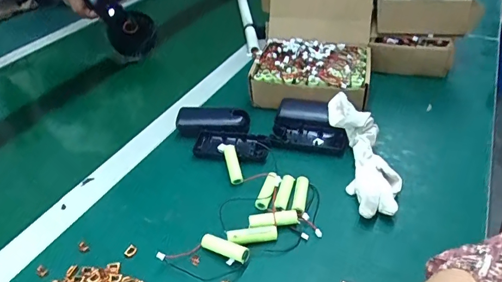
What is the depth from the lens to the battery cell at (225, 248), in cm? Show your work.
Opposite edges: (201, 239), (248, 257)
Real size across the view ~ 4.8 cm
Size in pixels = sqrt((248 - 201)**2 + (257 - 239)**2) = 50 px
Focal length ~ 410 px
Distance from the camera = focal length * real size / size in pixels = 410 * 4.8 / 50 = 39.4 cm
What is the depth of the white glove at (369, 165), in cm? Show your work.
Opposite edges: (337, 93), (391, 216)
Real size across the view ~ 15.3 cm
Size in pixels = sqrt((391 - 337)**2 + (216 - 93)**2) = 134 px
Distance from the camera = focal length * real size / size in pixels = 410 * 15.3 / 134 = 46.8 cm
